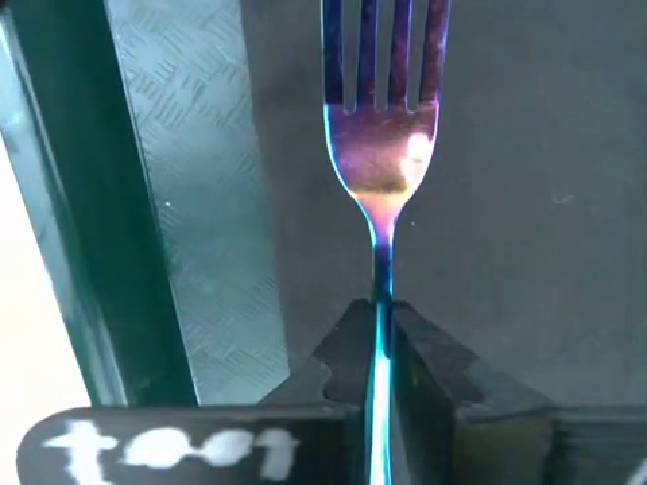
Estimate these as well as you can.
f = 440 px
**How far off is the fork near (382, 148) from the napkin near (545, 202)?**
6.1 cm

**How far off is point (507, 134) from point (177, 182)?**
9.3 cm

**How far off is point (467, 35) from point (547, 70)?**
2.5 cm

